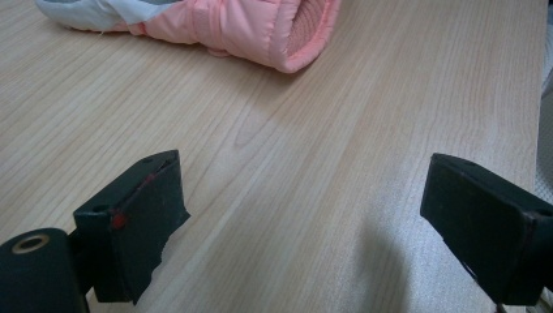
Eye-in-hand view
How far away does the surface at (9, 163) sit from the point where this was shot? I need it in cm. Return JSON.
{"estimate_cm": 14}
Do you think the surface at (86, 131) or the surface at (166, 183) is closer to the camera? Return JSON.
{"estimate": "surface at (166, 183)"}
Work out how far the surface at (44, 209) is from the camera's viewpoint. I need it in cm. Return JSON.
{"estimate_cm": 12}
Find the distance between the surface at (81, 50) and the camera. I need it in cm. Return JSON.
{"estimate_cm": 18}
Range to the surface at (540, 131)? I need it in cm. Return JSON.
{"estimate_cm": 14}
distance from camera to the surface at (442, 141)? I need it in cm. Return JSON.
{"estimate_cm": 13}
